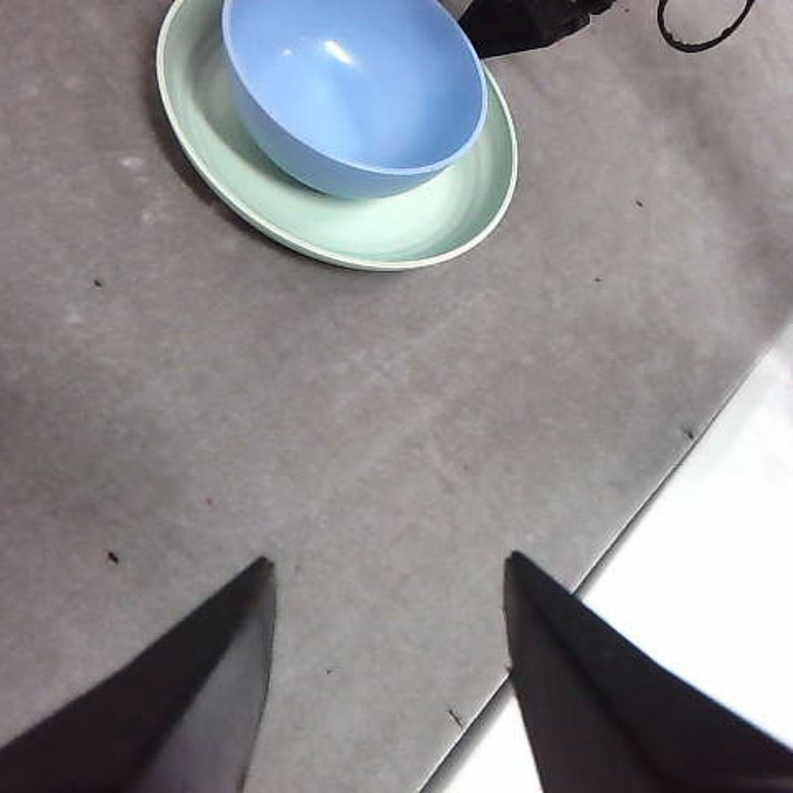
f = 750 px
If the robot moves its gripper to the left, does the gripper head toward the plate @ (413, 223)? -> No.
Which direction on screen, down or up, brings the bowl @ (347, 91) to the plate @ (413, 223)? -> down
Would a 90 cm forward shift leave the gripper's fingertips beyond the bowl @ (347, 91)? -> Yes.
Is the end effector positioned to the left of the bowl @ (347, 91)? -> No.
